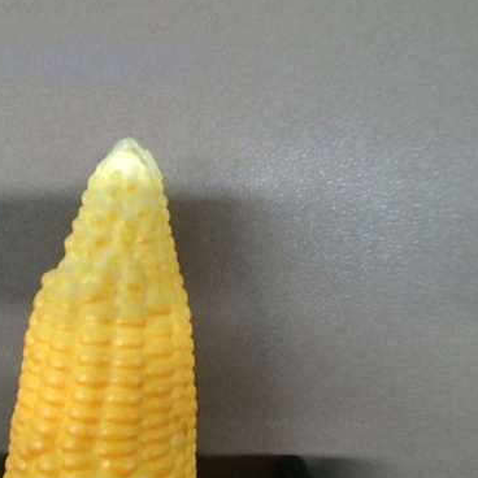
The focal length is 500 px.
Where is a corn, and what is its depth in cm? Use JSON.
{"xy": [104, 387], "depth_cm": 10.7}
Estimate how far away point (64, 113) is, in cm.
13.8
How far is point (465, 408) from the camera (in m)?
0.14
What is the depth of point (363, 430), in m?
0.14
